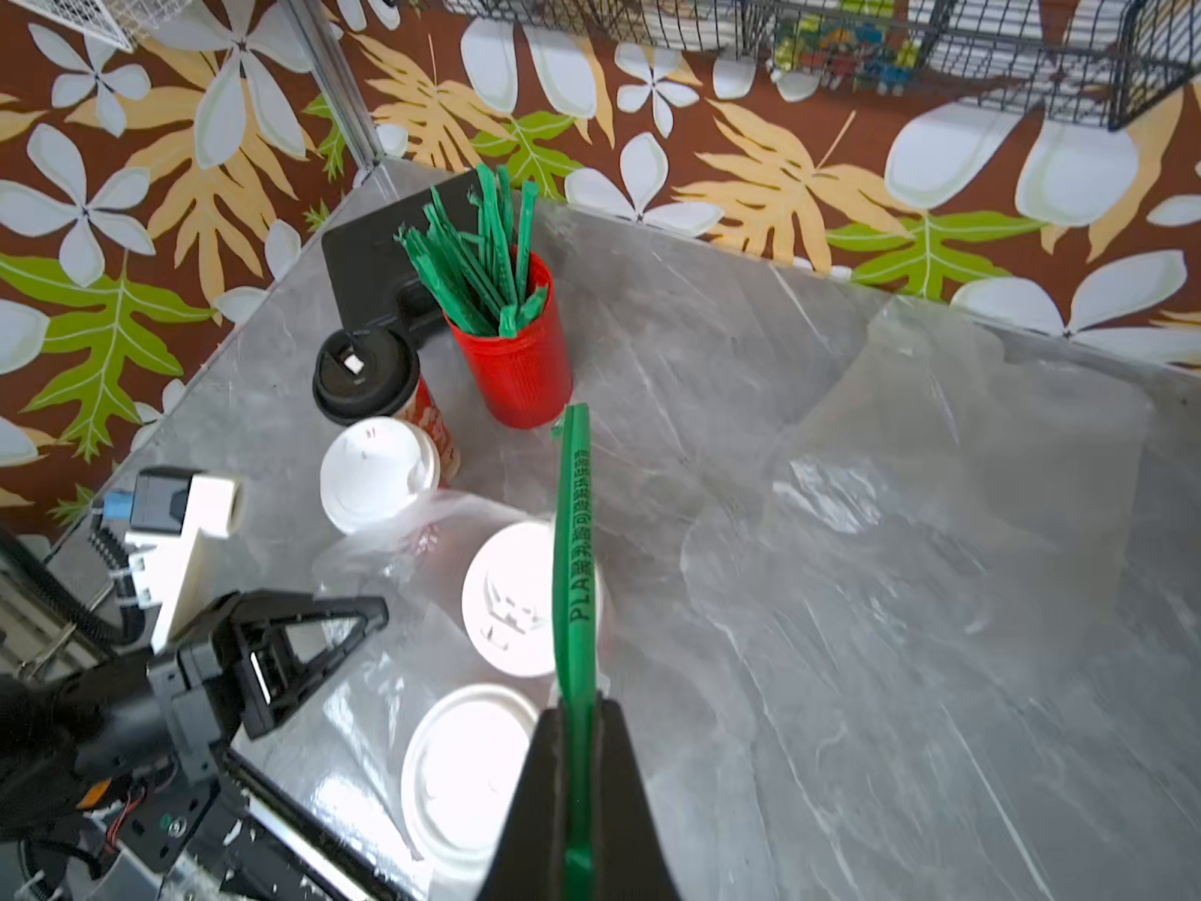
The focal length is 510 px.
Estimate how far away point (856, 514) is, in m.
0.441
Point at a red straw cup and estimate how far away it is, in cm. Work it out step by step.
Location: (519, 367)
Edges: (471, 370), (562, 328)
Size in pixels = sqrt((562 - 471)^2 + (370 - 328)^2) = 100 px
Physical size ≈ 9.5 cm
Distance from the camera = focal length * physical size / size in pixels = 510 * 9.5 / 100 = 48.5 cm
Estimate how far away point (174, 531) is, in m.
0.266
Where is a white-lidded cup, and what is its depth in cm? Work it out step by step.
Location: (379, 461)
Edges: (322, 503), (427, 435)
Size in pixels = sqrt((427 - 322)^2 + (503 - 435)^2) = 125 px
Physical size ≈ 8.7 cm
Distance from the camera = focal length * physical size / size in pixels = 510 * 8.7 / 125 = 35.5 cm
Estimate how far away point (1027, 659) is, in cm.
42.4
